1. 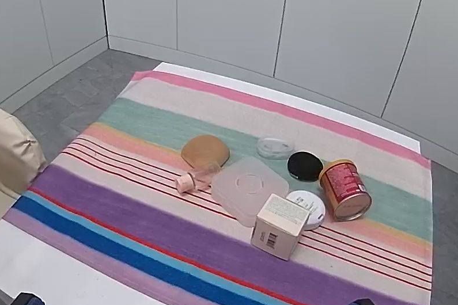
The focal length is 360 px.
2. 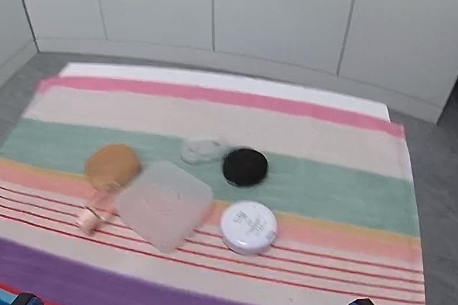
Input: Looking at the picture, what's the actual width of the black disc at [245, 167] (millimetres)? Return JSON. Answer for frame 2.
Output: {"result_mm": 53}
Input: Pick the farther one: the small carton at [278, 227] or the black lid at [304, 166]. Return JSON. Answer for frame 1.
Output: {"result": "black lid"}
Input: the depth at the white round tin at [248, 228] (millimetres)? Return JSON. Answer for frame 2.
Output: {"result_mm": 347}
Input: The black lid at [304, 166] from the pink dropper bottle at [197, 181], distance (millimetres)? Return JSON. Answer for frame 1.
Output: {"result_mm": 159}
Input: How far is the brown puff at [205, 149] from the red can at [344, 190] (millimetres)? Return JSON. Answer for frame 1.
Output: {"result_mm": 204}
